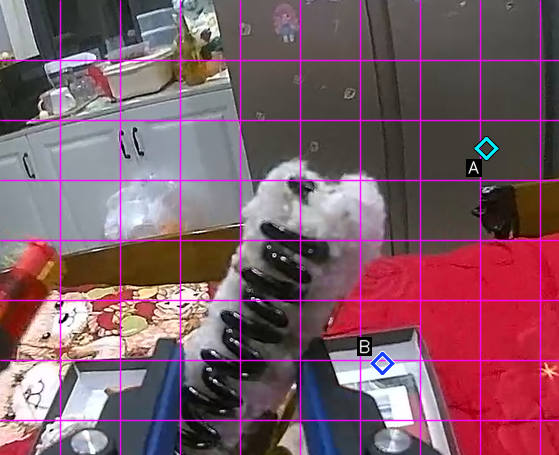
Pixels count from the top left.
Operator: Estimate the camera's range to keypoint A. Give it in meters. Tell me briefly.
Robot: Seen from the camera, keypoint A lies at a depth of 1.27 m.
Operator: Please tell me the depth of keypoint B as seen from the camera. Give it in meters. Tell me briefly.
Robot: Keypoint B sits 0.38 m from the camera.
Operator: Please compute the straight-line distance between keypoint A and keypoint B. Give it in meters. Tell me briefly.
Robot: Keypoint B lies at a distance from keypoint A of about 1.07 m.
